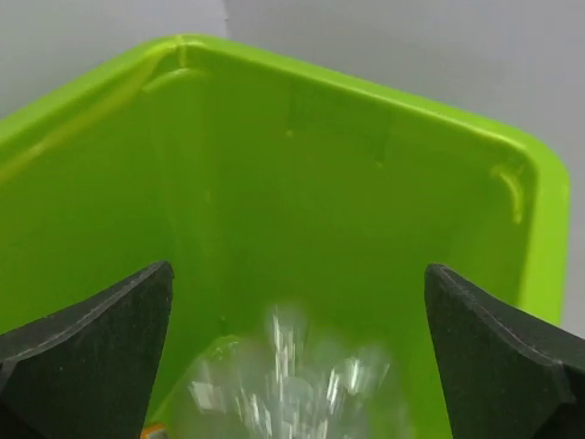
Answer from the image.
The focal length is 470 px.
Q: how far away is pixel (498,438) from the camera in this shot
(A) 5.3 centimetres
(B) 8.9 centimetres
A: B
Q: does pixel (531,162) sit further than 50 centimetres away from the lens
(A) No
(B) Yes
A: A
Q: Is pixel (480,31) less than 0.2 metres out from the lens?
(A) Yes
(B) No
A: B
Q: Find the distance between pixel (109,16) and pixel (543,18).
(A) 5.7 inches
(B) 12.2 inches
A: B
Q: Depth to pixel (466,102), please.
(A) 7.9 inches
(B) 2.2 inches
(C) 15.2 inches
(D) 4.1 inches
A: C
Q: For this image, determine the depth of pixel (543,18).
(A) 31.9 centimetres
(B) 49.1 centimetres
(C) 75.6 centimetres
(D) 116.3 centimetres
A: A
